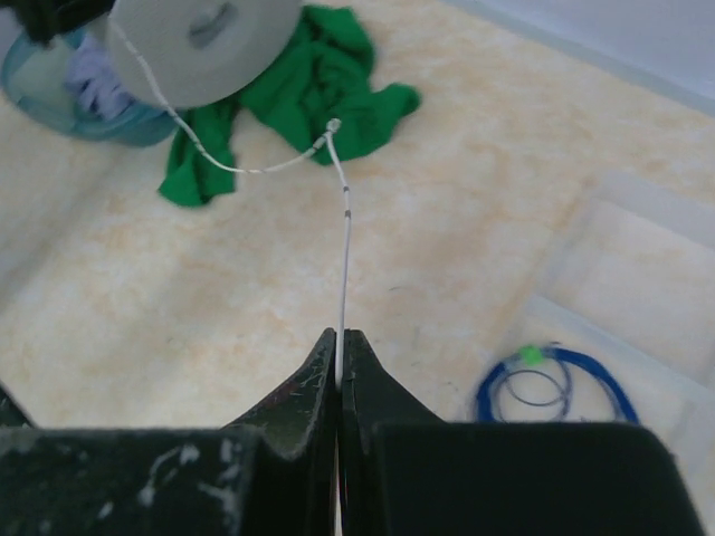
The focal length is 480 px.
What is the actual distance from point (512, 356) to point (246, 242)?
1.031 ft

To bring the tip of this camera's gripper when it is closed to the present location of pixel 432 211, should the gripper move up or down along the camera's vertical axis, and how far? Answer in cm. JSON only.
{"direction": "up", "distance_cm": 8.3}

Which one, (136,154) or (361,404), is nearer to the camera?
(361,404)

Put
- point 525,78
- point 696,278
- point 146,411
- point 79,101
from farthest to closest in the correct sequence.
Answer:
point 79,101 → point 525,78 → point 146,411 → point 696,278

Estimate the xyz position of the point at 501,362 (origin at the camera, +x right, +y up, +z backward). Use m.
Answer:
(0.134, -0.089, -0.451)

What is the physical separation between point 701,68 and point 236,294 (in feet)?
1.815

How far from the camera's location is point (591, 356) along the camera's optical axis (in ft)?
1.457

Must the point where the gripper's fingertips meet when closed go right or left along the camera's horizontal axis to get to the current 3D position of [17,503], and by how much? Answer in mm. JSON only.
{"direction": "left", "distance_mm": 18}

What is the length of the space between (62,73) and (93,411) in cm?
46.2

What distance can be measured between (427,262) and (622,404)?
22.2cm

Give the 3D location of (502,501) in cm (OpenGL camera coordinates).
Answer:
(0.9, -1.5, -3.1)

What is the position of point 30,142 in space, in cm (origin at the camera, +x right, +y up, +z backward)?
(-46.3, 17.8, -67.8)

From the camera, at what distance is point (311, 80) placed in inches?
22.27

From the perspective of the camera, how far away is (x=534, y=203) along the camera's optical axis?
0.508 m

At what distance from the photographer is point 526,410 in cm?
44.0

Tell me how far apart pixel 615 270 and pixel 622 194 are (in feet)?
0.274

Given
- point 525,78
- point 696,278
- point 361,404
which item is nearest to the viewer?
point 361,404

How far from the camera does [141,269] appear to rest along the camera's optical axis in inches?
22.63

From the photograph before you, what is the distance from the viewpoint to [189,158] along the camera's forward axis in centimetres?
56.6

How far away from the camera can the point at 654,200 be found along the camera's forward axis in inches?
19.01

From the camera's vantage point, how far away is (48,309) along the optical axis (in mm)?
582

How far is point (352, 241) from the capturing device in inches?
21.04

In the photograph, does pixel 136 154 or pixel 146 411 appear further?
pixel 136 154

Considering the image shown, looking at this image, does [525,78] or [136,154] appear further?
[136,154]

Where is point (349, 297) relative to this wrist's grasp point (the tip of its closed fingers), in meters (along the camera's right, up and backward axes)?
(-0.005, -0.010, -0.365)

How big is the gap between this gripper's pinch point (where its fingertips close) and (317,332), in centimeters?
36.4

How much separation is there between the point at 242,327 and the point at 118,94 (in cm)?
35.6
